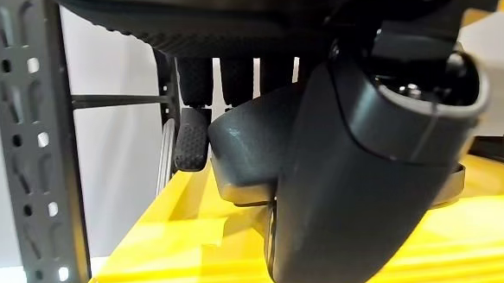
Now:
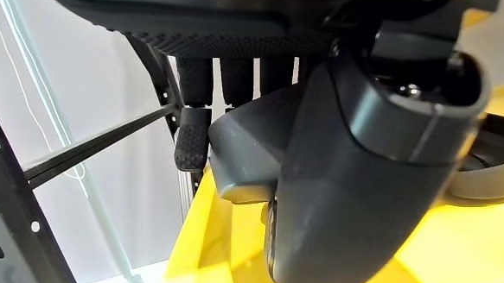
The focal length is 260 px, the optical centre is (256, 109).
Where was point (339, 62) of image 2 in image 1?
on the gripper
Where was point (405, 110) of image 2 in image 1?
on the gripper
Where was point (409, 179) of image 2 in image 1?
on the gripper
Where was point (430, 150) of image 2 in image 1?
on the gripper
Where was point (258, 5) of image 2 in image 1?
on the gripper
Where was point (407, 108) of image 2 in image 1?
on the gripper
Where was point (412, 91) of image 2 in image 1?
on the gripper
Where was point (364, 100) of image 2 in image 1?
on the gripper
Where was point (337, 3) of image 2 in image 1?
on the gripper
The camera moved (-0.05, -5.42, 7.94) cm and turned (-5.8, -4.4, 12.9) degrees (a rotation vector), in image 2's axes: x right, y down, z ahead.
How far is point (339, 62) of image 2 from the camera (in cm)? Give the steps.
Same point in image 1: it moves with the camera, so can't triangulate
Depth by eye ≈ 6.0 cm
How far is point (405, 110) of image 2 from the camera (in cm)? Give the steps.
Same point in image 1: it moves with the camera, so can't triangulate
Depth by eye ≈ 5.0 cm
